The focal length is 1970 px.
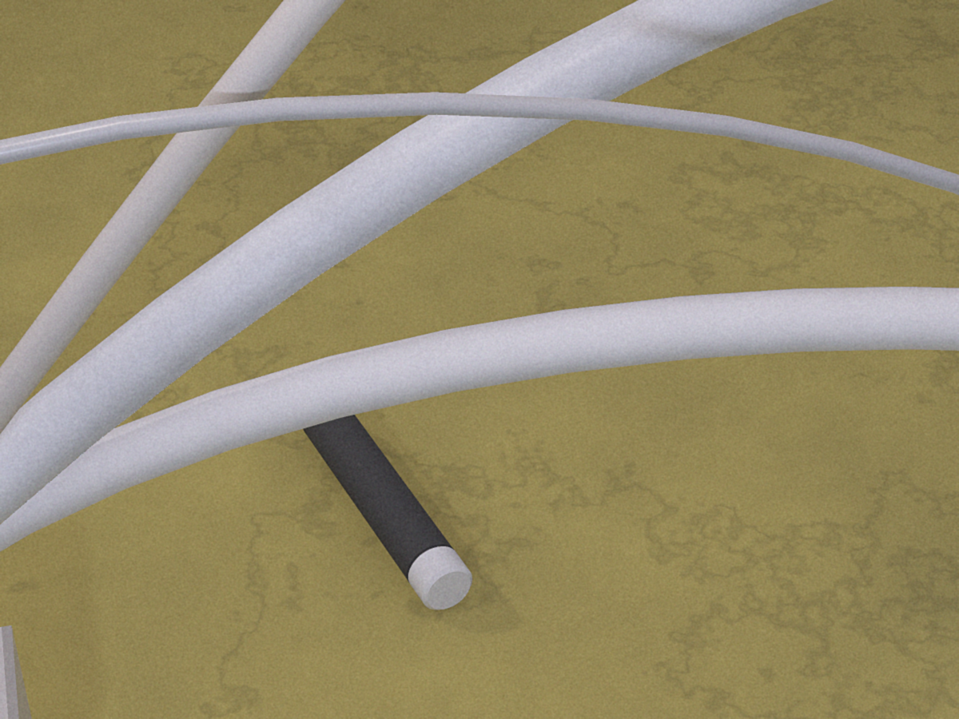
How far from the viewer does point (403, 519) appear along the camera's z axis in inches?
19.78

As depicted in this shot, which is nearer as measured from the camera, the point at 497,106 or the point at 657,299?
the point at 497,106

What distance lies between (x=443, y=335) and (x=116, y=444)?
6.5 centimetres

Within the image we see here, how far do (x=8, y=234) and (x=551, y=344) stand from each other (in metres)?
0.320

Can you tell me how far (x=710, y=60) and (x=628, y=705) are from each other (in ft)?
1.027

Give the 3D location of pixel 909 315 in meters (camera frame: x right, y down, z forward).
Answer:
(0.078, -0.008, 0.358)

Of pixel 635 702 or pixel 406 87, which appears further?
pixel 406 87

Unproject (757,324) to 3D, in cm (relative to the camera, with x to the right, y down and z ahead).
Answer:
(5.0, -0.6, 35.6)

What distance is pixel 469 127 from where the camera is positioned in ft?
1.140

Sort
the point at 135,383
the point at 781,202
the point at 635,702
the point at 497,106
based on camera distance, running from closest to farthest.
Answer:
the point at 497,106 → the point at 135,383 → the point at 635,702 → the point at 781,202

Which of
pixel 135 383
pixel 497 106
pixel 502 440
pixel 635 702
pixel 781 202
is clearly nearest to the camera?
pixel 497 106

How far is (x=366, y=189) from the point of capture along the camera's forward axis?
0.347 meters

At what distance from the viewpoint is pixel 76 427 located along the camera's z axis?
356 millimetres

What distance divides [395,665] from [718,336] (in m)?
0.161

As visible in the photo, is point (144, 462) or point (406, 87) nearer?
point (144, 462)

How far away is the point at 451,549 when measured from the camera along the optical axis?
49.6 centimetres

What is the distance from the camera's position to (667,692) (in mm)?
474

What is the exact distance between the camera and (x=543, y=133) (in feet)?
1.156

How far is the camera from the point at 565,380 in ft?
1.866

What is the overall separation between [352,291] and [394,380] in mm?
247

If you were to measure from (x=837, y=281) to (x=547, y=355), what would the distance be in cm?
26.9

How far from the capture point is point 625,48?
1.147 ft

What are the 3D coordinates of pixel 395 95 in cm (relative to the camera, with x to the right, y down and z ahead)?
(-1.2, -3.6, 27.2)
